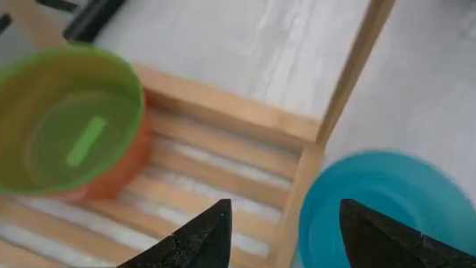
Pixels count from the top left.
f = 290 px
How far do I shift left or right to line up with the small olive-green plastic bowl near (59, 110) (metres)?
Looks like 0.179 m left.
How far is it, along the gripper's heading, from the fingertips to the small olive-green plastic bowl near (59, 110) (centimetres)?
That'd be 14.2 cm.
